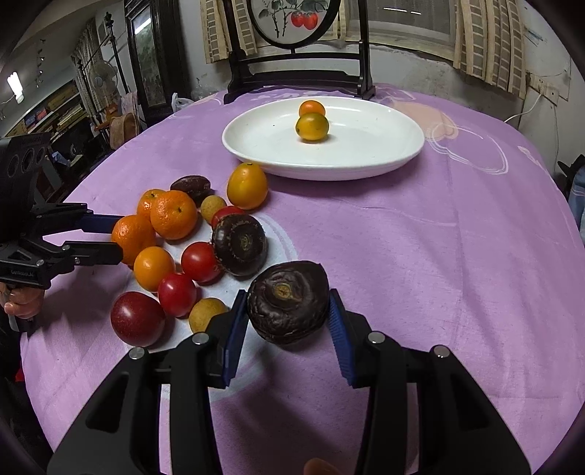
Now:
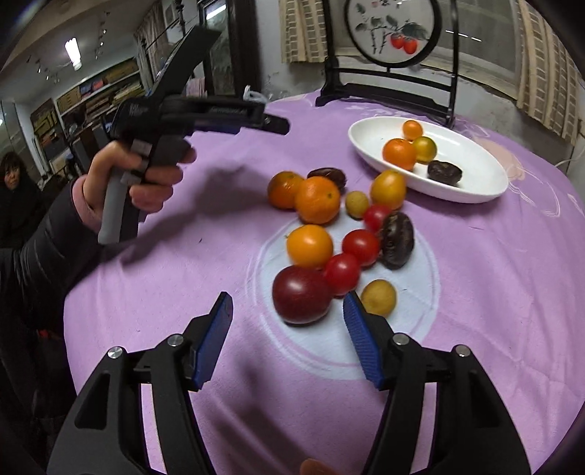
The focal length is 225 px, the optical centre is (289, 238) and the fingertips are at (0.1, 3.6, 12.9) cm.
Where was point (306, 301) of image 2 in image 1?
[136, 327]
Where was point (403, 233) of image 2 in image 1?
[232, 240]
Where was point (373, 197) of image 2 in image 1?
[229, 199]
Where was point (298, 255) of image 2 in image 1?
[141, 280]
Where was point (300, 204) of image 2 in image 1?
[154, 223]
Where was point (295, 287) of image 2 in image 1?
[126, 315]
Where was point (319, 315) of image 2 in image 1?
[153, 339]
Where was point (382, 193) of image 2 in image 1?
[233, 193]
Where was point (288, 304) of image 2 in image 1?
[123, 331]
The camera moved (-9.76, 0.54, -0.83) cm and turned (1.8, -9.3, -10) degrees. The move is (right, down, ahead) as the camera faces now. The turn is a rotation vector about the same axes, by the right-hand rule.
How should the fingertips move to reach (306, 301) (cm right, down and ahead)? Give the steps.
In image 1: (136, 327)
Lens distortion: too large to triangulate
Depth by eye ≈ 12.9 cm
Right of the camera = (x - centre x) · depth / focal length = (306 - 289) · 12.9 / 225 = 1.0 cm
Down from the camera = (y - centre y) · depth / focal length = (301 - 238) · 12.9 / 225 = 3.6 cm
From the fingertips = (right, down, depth) - fingertips = (1.0, 3.6, 12.9) - (0.1, 3.6, 12.9) = (0.9, 0.0, 0.0) cm
Between the fingers? yes
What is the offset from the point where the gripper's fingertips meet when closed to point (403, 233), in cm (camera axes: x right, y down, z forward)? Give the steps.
In image 1: (232, 240)
Lens distortion: too large to triangulate
Depth by eye ≈ 15.5 cm
Right of the camera ≈ 8.6 cm
Down from the camera ≈ -0.4 cm
From the fingertips = (right, down, depth) - fingertips = (8.6, -0.4, 15.5) - (0.1, 3.6, 12.9) = (8.5, -4.0, 2.6) cm
Between the fingers? no
